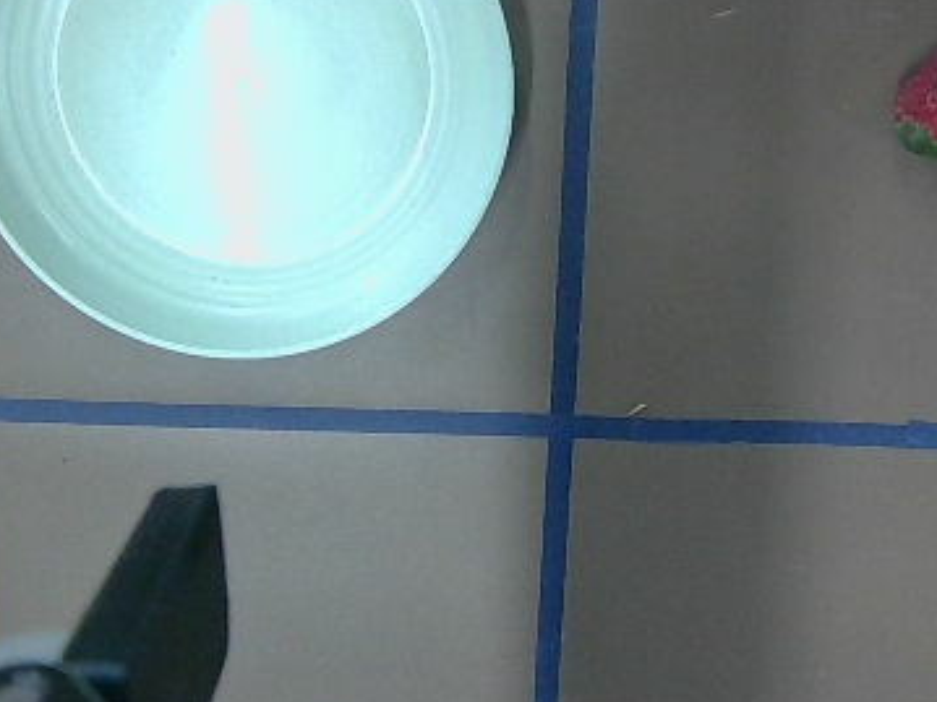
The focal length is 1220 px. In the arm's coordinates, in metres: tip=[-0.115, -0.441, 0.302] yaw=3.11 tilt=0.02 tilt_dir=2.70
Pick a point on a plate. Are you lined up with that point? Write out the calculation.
Plate: at (233, 76)
Where the gripper would land: (533, 141)
Error right in the picture ≈ -0.109 m
Error up in the picture ≈ 0.026 m
Picture right, in the arm's axes = (cos(yaw), sin(yaw)) = (cos(3.11), sin(3.11)) = (-1.000, 0.032)
Picture up, in the arm's axes = (-sin(yaw), cos(yaw)) = (-0.032, -1.000)
Move = error right × picture right + error up × picture up = -0.109 × (-1.000, 0.032) + 0.026 × (-0.032, -1.000) = (0.108, -0.029) m
Target = tip + move = (-0.115, -0.441) + (0.108, -0.029) = (-0.007, -0.470) m
Distance to move = √(0.108² + (-0.029)²) = 0.112 m
Lined up (within 0.02 m)? 0.112 ≥ 0.02, so no
